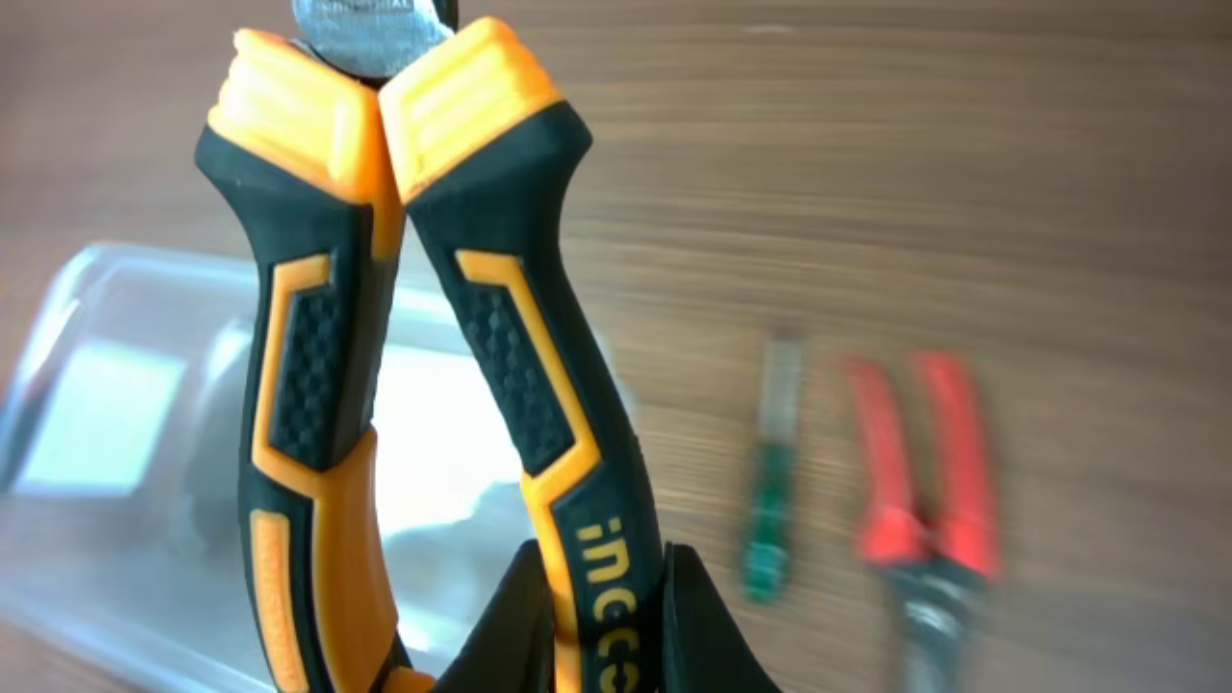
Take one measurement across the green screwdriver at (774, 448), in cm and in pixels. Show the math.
Real size ≈ 13.0 cm
Edges: (763, 602), (783, 337)
Size in pixels = √((783 − 763)² + (602 − 337)²) = 266 px
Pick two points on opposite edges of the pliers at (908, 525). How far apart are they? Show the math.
Real size ≈ 5.6 cm
Edges: (863, 529), (993, 518)
Size in pixels = √((993 − 863)² + (529 − 518)²) = 130 px
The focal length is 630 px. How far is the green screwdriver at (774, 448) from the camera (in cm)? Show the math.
Distance from the camera = focal length × real size / size in pixels = 630 × 13.0 / 266 = 30.8 cm
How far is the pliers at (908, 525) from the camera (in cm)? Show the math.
Distance from the camera = focal length × real size / size in pixels = 630 × 5.6 / 130 = 27.1 cm
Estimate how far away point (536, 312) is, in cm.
7.6
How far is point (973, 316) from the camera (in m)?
0.301
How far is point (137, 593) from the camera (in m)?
0.395
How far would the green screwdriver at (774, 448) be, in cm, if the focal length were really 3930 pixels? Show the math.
Distance from the camera = focal length × real size / size in pixels = 3930 × 13.0 / 266 = 192.1 cm
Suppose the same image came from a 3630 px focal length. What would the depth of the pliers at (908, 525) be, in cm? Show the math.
Distance from the camera = focal length × real size / size in pixels = 3630 × 5.6 / 130 = 156.4 cm
